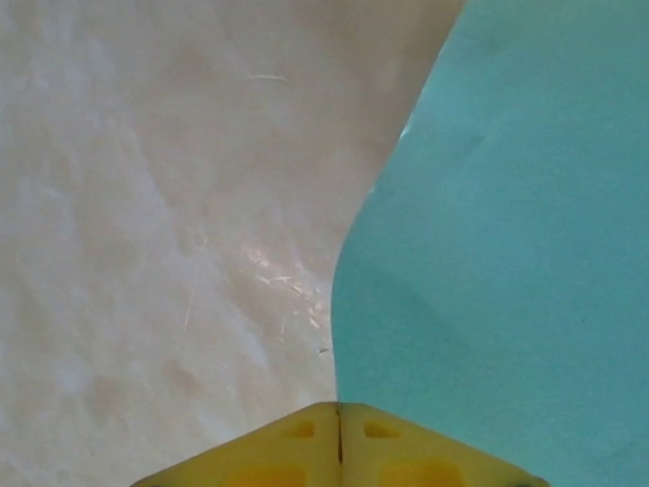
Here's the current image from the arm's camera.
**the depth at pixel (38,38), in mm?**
153 millimeters.

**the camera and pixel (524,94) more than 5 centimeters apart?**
Yes.

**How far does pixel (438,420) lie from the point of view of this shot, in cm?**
10.9 centimeters.

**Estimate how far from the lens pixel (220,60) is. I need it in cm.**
12.7 centimeters.

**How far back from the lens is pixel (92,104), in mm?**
146 millimeters.

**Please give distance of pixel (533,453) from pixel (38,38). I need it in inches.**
6.5 inches.

